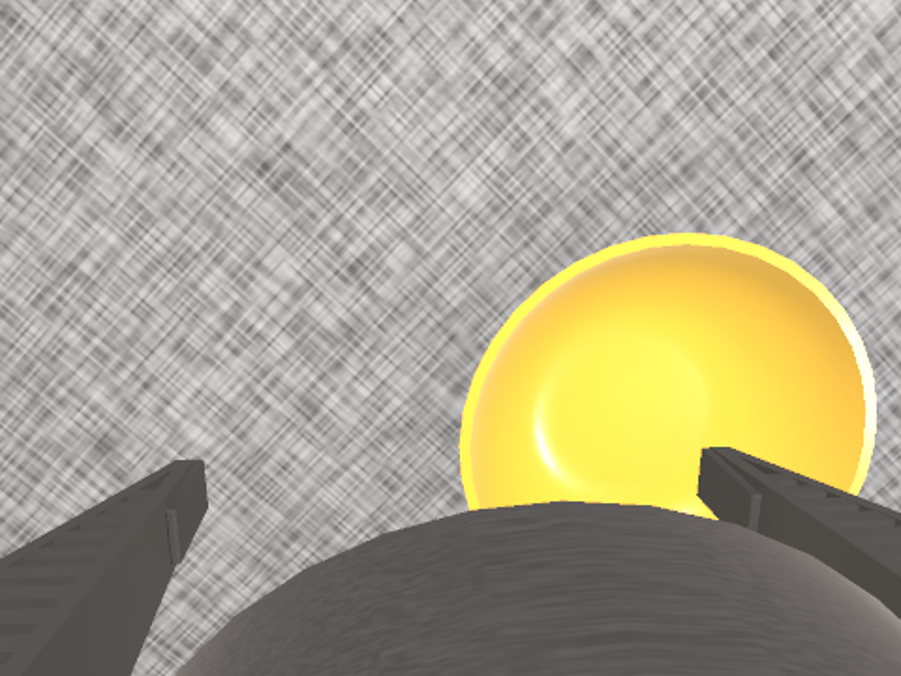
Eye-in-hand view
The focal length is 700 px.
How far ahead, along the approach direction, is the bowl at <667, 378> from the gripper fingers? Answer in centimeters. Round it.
In the pointing direction, the distance still to close between the jaws and the bowl at <667, 378> is 10 centimeters.
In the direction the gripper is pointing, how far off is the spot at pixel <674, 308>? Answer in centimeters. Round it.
Projected onto the approach axis, the distance from the fingertips to the spot at pixel <674, 308> comes to 10 centimeters.
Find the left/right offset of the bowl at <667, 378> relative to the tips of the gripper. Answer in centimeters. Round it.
Laterally, the bowl at <667, 378> lies away from the gripper tips by 8 centimeters to the right.
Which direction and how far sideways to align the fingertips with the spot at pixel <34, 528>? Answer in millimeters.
The left/right gap between the gripper fingers and the spot at pixel <34, 528> measures 125 millimeters to the left.
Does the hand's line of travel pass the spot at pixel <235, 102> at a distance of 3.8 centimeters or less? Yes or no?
no
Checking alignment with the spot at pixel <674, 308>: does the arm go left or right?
Measured against the claw, the spot at pixel <674, 308> lies right.
